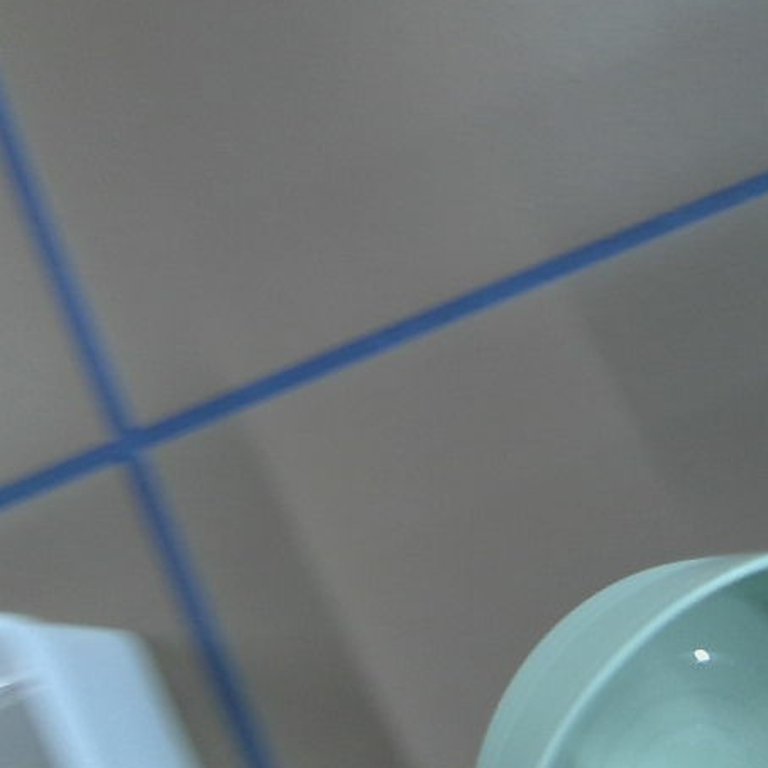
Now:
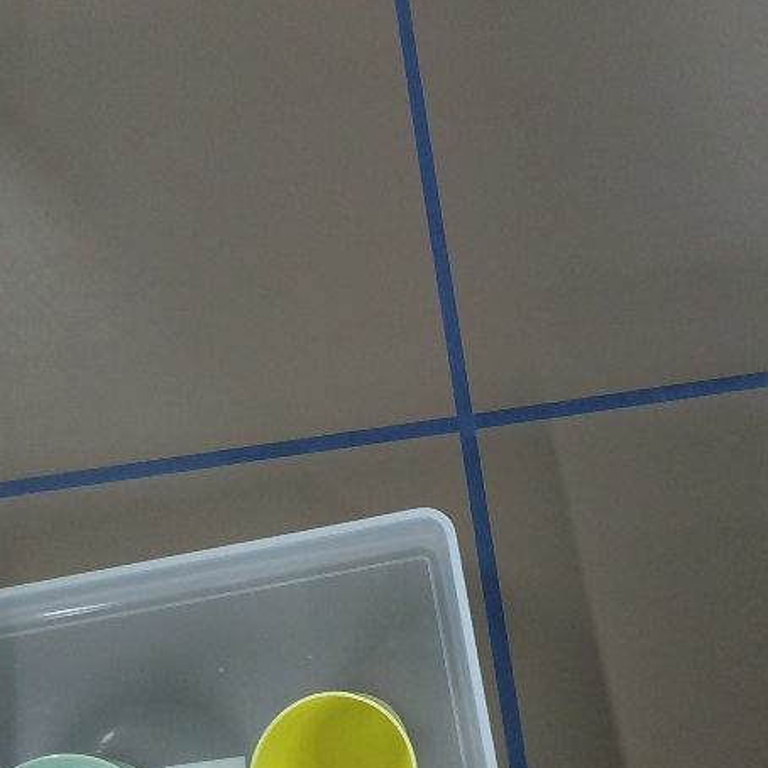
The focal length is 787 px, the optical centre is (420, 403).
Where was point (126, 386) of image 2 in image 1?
out of view
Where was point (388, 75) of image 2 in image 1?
out of view
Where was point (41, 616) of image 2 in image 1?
out of view
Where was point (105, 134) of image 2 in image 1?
out of view
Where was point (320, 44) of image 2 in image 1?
out of view
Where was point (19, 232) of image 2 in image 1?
out of view
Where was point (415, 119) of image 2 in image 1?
out of view
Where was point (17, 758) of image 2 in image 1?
out of view
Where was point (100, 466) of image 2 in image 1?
out of view
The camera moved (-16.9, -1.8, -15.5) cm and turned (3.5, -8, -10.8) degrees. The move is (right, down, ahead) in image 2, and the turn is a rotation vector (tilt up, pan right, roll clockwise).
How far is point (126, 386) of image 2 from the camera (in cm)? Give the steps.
In image 1: out of view, so can't triangulate
Estimated depth ≈ 49.6 cm
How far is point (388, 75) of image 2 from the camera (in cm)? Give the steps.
In image 1: out of view, so can't triangulate
Estimated depth ≈ 54.2 cm
